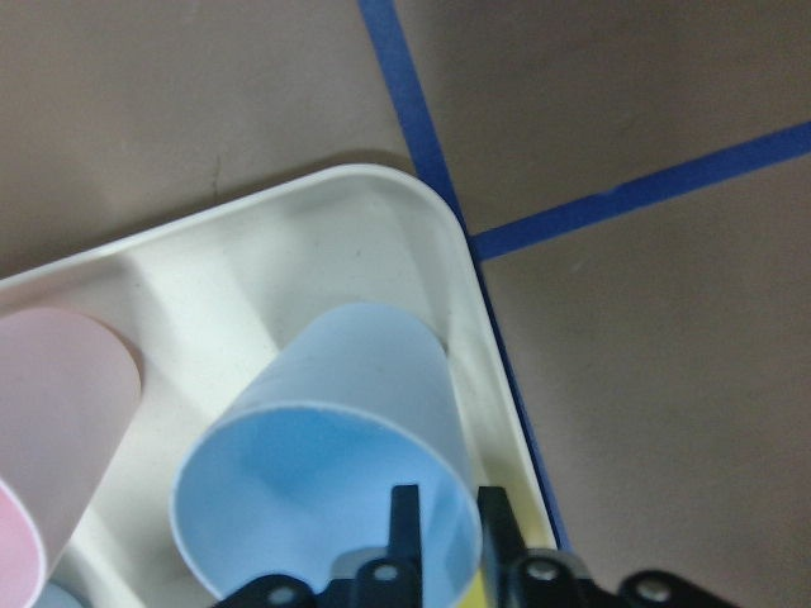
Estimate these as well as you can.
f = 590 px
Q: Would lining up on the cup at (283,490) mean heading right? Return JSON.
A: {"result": false}
